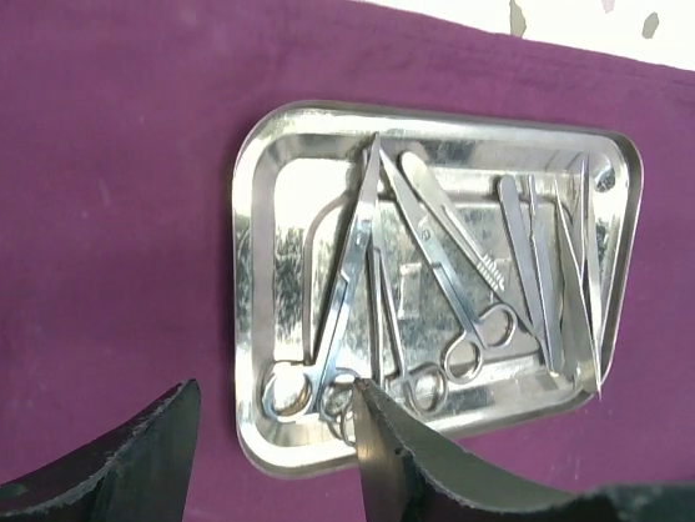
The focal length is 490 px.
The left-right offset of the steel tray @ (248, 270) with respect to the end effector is 14 mm to the left.
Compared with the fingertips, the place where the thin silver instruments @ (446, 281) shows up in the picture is higher.
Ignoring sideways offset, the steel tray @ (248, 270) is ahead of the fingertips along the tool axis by 66 mm.
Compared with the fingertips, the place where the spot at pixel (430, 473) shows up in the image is lower.
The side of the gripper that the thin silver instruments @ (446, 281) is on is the right.
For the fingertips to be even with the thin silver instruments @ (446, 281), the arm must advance 92 mm.
